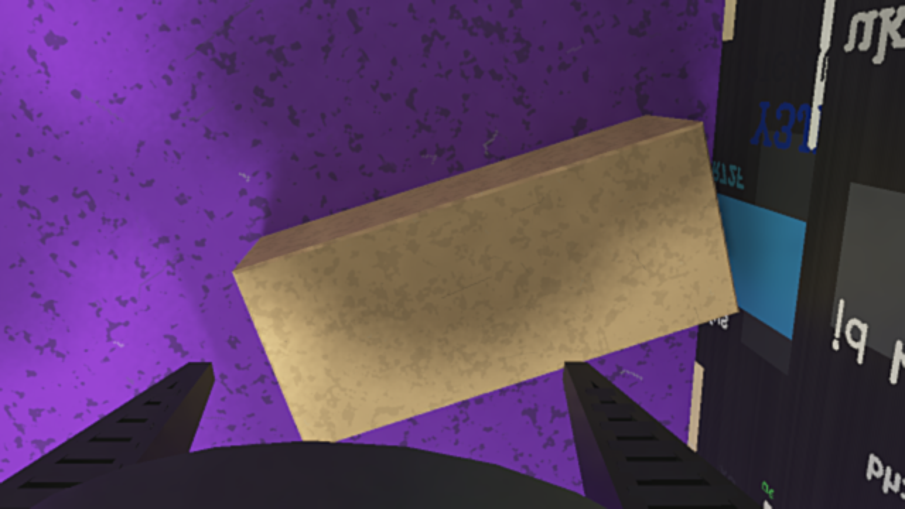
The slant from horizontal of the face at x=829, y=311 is 90 degrees.
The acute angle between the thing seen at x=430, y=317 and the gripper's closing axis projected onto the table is 17 degrees.
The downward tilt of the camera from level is 74 degrees.
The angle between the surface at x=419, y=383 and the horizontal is 0 degrees.
